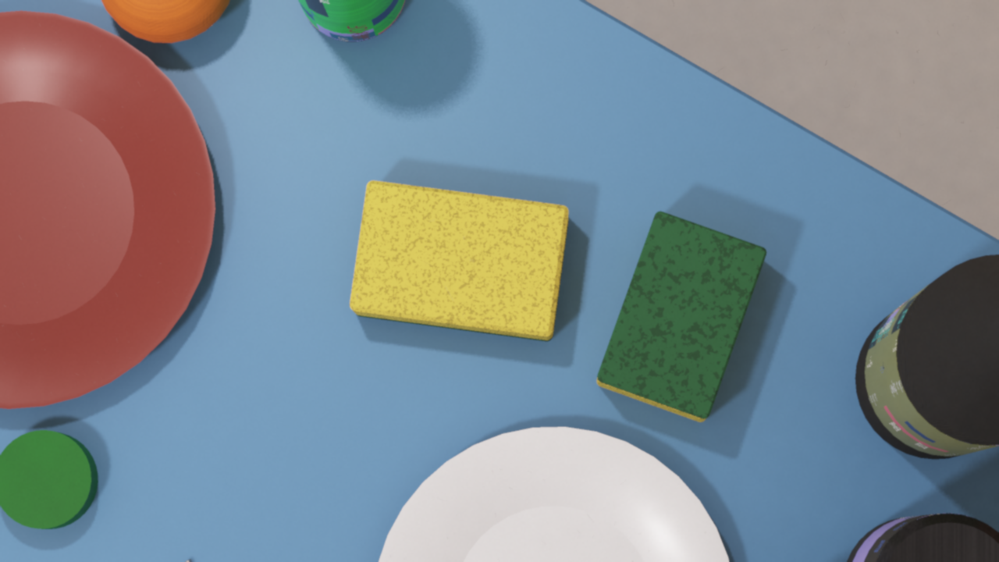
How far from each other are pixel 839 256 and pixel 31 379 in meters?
0.392

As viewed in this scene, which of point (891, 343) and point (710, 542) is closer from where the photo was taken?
point (891, 343)

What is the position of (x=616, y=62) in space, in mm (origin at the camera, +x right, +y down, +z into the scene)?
(57, -106, 1198)

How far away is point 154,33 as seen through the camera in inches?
45.89

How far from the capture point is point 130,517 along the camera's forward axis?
1.181 metres

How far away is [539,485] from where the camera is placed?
1.168 metres

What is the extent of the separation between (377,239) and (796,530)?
243mm

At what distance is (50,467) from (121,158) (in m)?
0.154

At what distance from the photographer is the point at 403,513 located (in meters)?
1.162

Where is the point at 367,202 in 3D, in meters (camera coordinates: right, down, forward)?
(-0.062, -0.037, 1.164)

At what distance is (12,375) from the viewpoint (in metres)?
1.176

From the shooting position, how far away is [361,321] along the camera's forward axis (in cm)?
118.8

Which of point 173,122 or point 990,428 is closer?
point 990,428

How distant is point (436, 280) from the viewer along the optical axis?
45.61 inches

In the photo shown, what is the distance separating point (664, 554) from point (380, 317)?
0.176 metres

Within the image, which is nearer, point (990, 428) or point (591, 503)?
point (990, 428)

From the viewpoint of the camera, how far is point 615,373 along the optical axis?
1.146 meters

